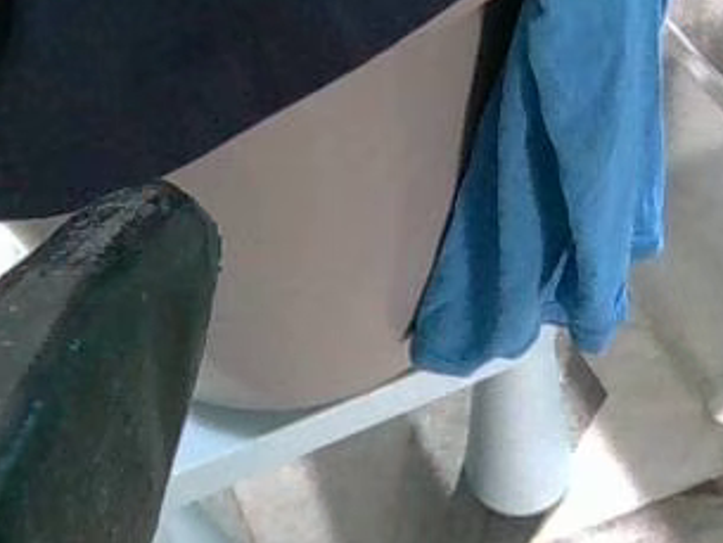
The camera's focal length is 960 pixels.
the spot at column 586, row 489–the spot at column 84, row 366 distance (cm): 74
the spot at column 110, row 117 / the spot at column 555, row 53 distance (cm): 13
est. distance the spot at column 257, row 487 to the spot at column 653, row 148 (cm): 51
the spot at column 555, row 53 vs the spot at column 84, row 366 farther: spot at column 555, row 53
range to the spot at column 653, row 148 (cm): 39
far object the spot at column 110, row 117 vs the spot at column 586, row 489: spot at column 586, row 489
